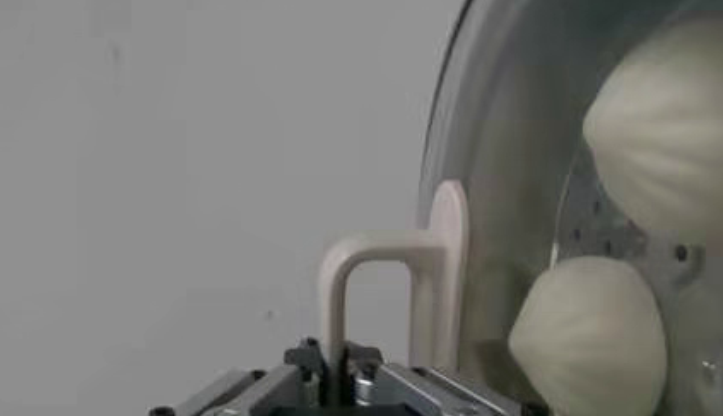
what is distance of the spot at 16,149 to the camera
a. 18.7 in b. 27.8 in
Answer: a.
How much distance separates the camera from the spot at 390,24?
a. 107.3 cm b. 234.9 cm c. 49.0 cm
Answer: c.
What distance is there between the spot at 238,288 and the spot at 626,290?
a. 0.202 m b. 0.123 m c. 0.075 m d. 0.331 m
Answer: d.
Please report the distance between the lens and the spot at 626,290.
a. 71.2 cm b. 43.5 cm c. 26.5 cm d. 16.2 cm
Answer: c.
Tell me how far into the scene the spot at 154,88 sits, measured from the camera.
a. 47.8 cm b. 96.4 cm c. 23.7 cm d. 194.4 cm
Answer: a.
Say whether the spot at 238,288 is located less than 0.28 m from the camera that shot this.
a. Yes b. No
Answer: b.
